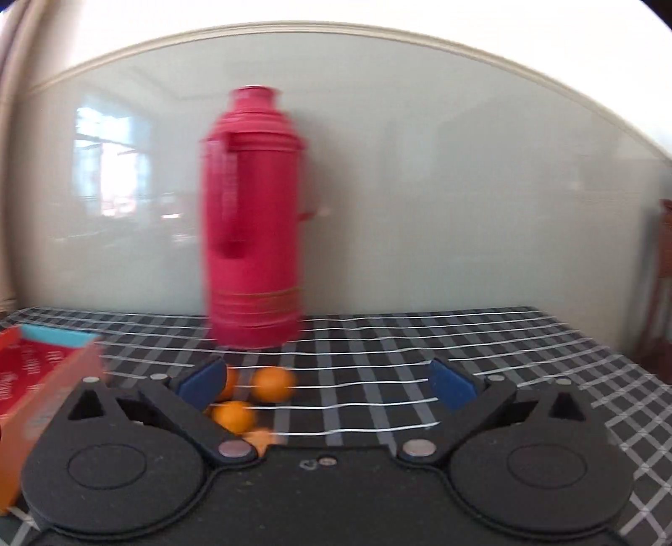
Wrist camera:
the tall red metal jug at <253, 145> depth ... 337mm
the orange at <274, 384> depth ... 280mm
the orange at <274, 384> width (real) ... 41mm
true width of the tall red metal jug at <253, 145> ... 126mm
